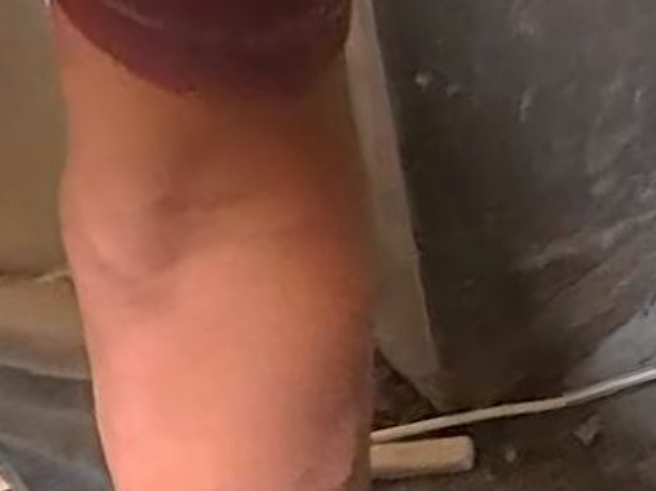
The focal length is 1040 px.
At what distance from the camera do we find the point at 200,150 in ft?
0.812

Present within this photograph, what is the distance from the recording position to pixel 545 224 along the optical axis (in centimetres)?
84.9

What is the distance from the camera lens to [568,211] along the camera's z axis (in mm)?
844

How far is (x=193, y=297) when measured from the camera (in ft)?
0.881

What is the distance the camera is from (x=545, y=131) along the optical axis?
834 millimetres

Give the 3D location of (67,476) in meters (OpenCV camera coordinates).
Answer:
(-0.151, 0.138, 0.647)

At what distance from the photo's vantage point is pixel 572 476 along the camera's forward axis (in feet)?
2.853

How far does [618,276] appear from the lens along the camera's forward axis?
0.955 meters

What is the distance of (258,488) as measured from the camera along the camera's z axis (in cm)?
28.4

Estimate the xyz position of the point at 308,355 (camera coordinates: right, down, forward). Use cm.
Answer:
(-0.5, 2.8, 26.8)

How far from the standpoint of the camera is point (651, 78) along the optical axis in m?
0.823

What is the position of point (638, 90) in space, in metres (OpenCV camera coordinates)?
(0.253, -0.129, 0.837)
